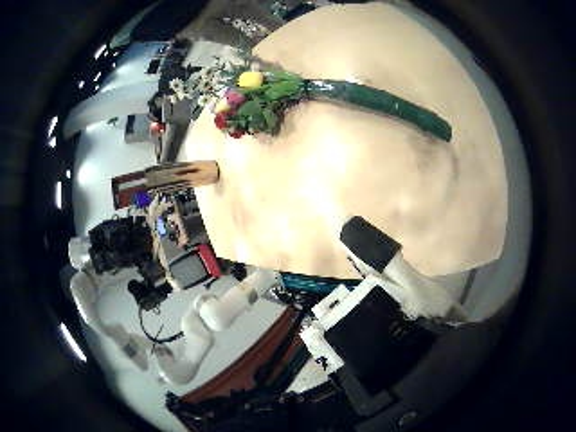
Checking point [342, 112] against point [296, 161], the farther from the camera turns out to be point [296, 161].
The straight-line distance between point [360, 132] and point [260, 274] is 23.2 in.
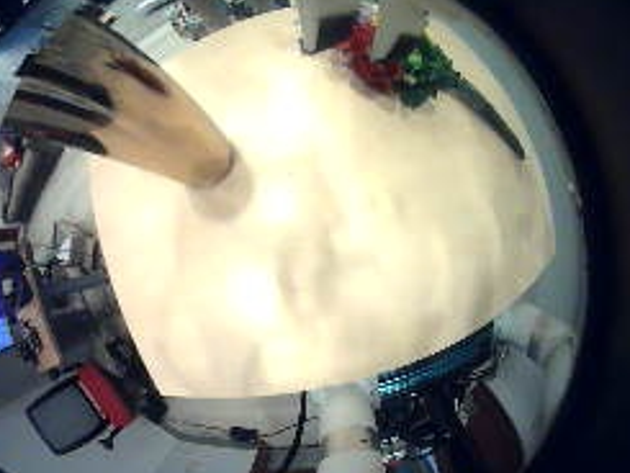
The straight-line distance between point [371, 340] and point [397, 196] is 9.1 in.
